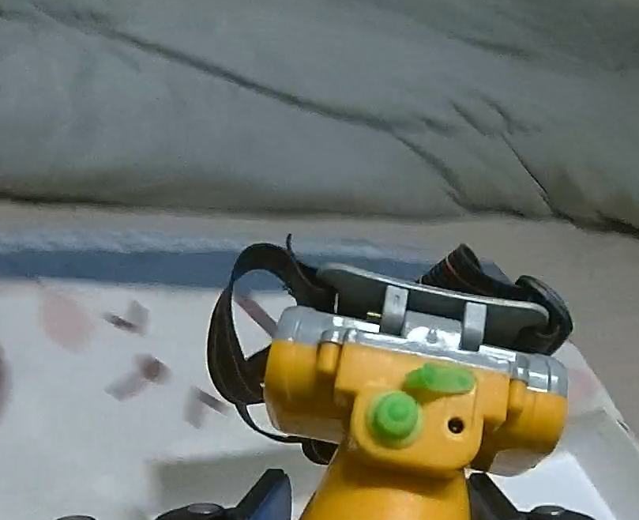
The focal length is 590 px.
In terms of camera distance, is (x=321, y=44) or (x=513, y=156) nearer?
(x=321, y=44)

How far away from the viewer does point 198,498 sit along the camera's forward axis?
0.929 ft

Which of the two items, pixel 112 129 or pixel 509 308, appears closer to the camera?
pixel 509 308

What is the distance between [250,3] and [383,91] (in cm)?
20.7

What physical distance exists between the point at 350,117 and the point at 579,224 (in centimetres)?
39.8

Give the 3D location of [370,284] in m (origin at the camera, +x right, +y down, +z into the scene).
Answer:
(0.012, 0.006, 0.140)

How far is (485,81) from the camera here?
2.271ft

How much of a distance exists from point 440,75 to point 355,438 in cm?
62.8

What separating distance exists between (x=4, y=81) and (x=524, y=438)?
1.814ft

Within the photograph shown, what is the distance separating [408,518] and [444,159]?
1.952 feet

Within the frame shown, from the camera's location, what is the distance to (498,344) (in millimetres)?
137

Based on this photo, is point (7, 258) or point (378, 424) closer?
point (378, 424)

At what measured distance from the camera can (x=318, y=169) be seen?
601 millimetres

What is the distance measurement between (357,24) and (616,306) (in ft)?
1.553

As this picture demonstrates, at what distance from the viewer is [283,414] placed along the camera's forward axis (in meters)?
0.129

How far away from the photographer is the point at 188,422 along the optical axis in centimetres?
33.6

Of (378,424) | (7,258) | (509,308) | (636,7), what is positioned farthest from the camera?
(636,7)

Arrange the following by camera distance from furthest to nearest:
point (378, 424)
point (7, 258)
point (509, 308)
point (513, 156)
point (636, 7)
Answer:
point (636, 7)
point (513, 156)
point (7, 258)
point (509, 308)
point (378, 424)

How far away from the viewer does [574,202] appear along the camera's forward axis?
0.757 meters

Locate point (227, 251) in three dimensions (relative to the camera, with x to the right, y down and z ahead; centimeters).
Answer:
(-7.7, -0.8, 49.5)

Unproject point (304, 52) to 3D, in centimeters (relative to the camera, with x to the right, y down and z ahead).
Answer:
(-2.0, -22.9, 62.4)

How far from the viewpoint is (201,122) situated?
1.834 ft

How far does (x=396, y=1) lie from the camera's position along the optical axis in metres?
0.855
